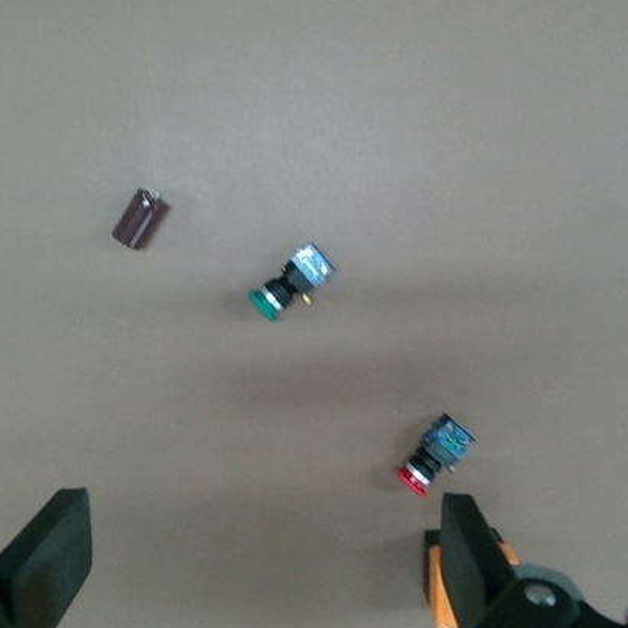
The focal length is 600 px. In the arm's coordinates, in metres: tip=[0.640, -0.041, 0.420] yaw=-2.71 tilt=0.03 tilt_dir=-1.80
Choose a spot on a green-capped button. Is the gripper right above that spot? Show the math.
Green-capped button: at (291, 282)
Where the gripper would land: (287, 309)
Offset right in the picture ≈ 0.004 m
Offset up in the picture ≈ 0.029 m
Picture right, in the arm's axes = (cos(yaw), sin(yaw)) = (cos(-2.71), sin(-2.71)) = (-0.908, -0.418)
Picture up, in the arm's axes = (-sin(yaw), cos(yaw)) = (0.418, -0.908)
Move = offset right × picture right + offset up × picture up = 0.004 × (-0.908, -0.418) + 0.029 × (0.418, -0.908) = (0.008, -0.028) m
New position = tip + move = (0.640, -0.041) + (0.008, -0.028) = (0.648, -0.069) m
Distance to move = √(0.008² + (-0.028)²) = 0.029 m
Lined up (within 0.02 m)? 0.029 ≥ 0.02, so no
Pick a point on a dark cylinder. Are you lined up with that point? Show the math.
Dark cylinder: at (138, 217)
Where the gripper would land: (287, 309)
Offset right in the picture ≈ -0.134 m
Offset up in the picture ≈ 0.089 m
Picture right, in the arm's axes = (cos(yaw), sin(yaw)) = (cos(-2.71), sin(-2.71)) = (-0.908, -0.418)
Picture up, in the arm's axes = (-sin(yaw), cos(yaw)) = (0.418, -0.908)
Move = offset right × picture right + offset up × picture up = -0.134 × (-0.908, -0.418) + 0.089 × (0.418, -0.908) = (0.159, -0.025) m
New position = tip + move = (0.640, -0.041) + (0.159, -0.025) = (0.799, -0.066) m
Distance to move = √(0.159² + (-0.025)²) = 0.161 m
Lined up (within 0.02 m)? 0.161 ≥ 0.02, so no
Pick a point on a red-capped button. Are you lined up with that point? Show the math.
Red-capped button: at (435, 455)
Where the gripper would land: (287, 309)
Offset right in the picture ≈ 0.141 m
Offset up in the picture ≈ -0.142 m
Picture right, in the arm's axes = (cos(yaw), sin(yaw)) = (cos(-2.71), sin(-2.71)) = (-0.908, -0.418)
Picture up, in the arm's axes = (-sin(yaw), cos(yaw)) = (0.418, -0.908)
Move = offset right × picture right + offset up × picture up = 0.141 × (-0.908, -0.418) + (-0.142) × (0.418, -0.908) = (-0.187, 0.070) m
New position = tip + move = (0.640, -0.041) + (-0.187, 0.070) = (0.453, 0.029) m
Distance to move = √((-0.187)² + 0.070²) = 0.200 m
Lined up (within 0.02 m)? 0.200 ≥ 0.02, so no
